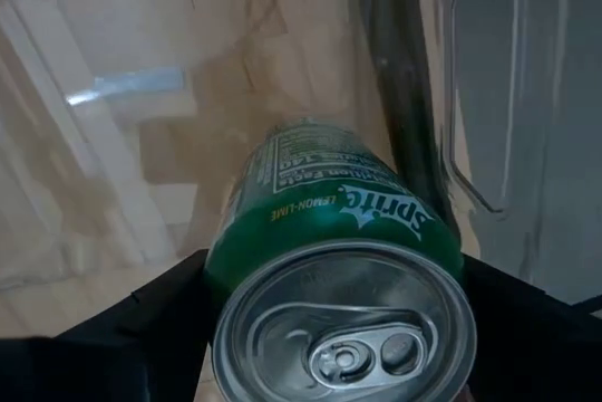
fingertips → the can located at (335, 261): 1.6 inches
